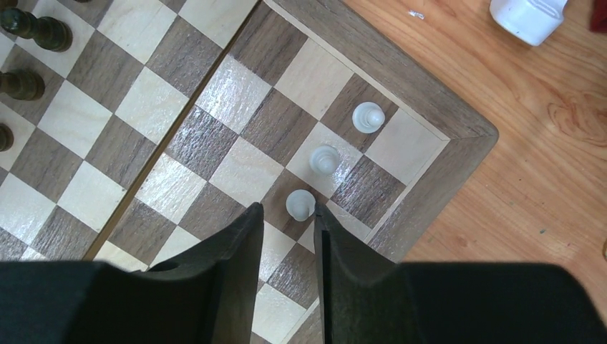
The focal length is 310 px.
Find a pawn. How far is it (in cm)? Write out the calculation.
Position in the image: (367, 117)
Endpoints: (357, 128), (379, 106)
Size in the image = √((379 − 357)² + (128 − 106)²) = 31 px
Physical size ≈ 1.6 cm
Distance = focal length × physical size ÷ size in the image = 310 × 1.6 ÷ 31 = 16.0 cm
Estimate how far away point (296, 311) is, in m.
0.18
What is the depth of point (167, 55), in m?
0.15
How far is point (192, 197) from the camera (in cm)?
16.7
